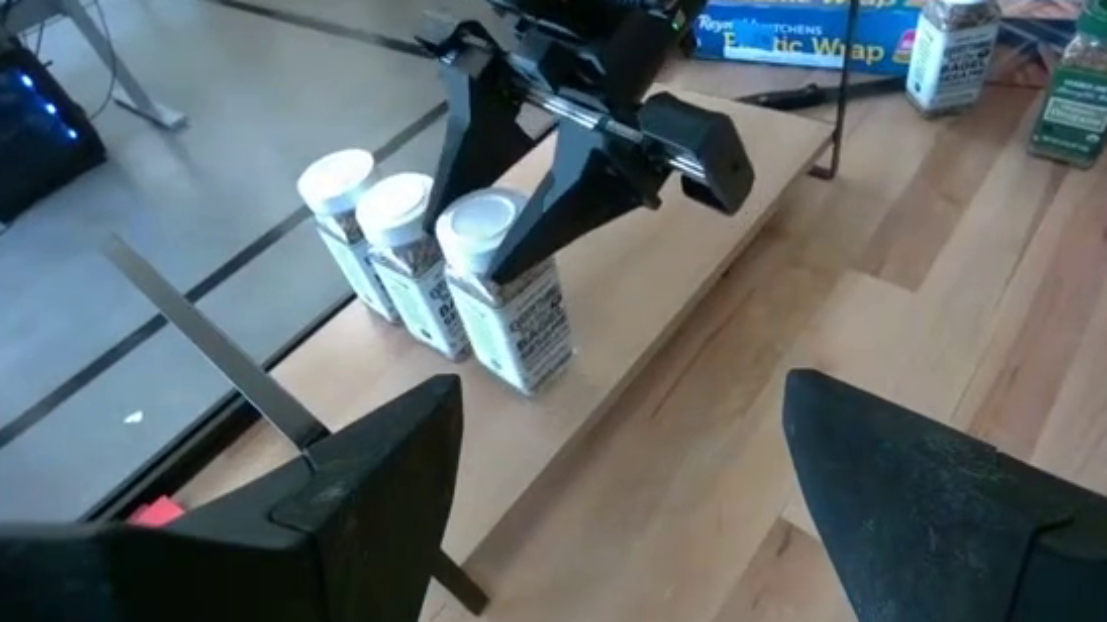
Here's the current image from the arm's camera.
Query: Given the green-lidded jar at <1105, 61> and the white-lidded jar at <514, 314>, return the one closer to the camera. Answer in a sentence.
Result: The green-lidded jar at <1105, 61> and the white-lidded jar at <514, 314> differ in depth, and the closer of them is the white-lidded jar.
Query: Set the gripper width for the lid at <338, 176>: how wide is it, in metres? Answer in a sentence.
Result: The width across the lid at <338, 176> works out to 0.044 metres.
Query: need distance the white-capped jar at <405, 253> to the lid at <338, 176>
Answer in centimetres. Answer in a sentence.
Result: The direct distance between the white-capped jar at <405, 253> and the lid at <338, 176> works out to 6.9 centimetres.
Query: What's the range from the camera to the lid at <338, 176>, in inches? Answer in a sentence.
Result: The depth of the lid at <338, 176> is 14.3 inches.
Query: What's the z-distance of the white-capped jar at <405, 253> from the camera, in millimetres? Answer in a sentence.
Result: From the lens, the white-capped jar at <405, 253> is about 336 millimetres away.
